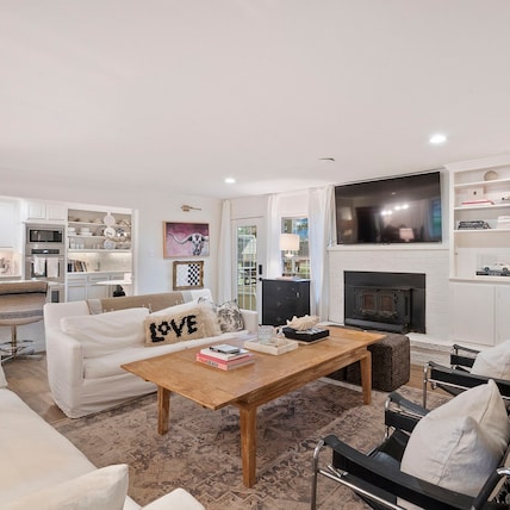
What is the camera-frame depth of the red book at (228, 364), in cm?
244.2
